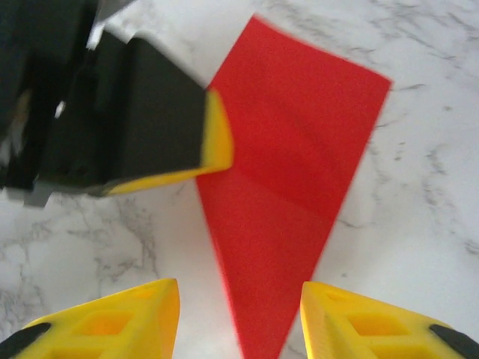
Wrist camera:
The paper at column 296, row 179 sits 3.7 inches from the gripper's fingertips.
